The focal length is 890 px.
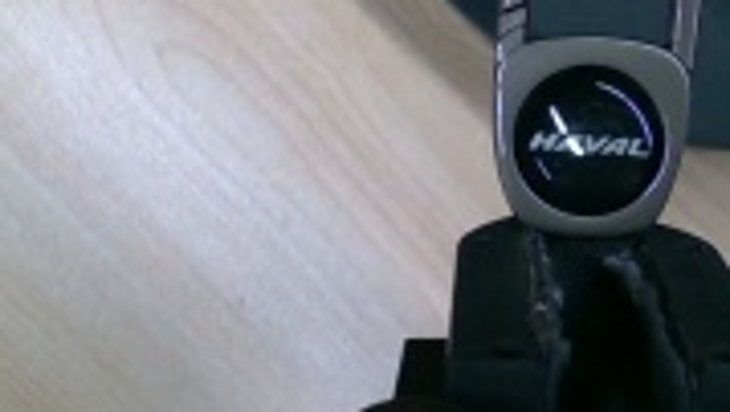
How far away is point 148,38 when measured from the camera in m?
0.23

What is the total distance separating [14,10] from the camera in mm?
238

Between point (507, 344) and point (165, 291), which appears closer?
point (507, 344)

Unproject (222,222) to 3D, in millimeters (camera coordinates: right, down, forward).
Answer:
(-35, 5, 232)

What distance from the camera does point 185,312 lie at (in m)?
0.23

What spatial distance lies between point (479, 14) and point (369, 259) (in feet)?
0.22

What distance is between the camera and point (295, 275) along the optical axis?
23.0 centimetres

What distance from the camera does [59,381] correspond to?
0.24 m

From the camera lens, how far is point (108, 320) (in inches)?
9.39

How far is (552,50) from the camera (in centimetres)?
7.8

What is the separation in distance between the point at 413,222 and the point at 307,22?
5.5 centimetres

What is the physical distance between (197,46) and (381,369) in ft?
0.30

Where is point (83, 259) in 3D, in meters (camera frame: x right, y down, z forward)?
(-0.070, 0.014, 0.239)

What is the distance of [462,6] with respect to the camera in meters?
0.21

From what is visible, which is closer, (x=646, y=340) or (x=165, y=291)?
(x=646, y=340)

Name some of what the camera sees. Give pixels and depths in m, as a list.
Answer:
- fob [593,120]: 0.078 m

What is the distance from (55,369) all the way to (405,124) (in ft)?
0.36
